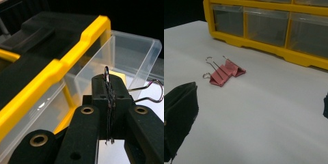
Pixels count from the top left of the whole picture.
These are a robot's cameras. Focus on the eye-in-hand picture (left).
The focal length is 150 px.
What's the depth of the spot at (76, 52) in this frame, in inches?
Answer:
It's roughly 7.9 in from the lens.
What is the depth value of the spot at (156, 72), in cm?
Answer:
126.2 cm.
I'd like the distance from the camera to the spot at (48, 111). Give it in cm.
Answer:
The camera is 20.4 cm from the spot at (48, 111).
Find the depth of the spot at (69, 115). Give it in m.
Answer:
Around 0.244 m.
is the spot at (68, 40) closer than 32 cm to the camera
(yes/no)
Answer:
Yes
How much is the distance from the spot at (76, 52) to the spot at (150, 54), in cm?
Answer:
They're about 9.9 cm apart.
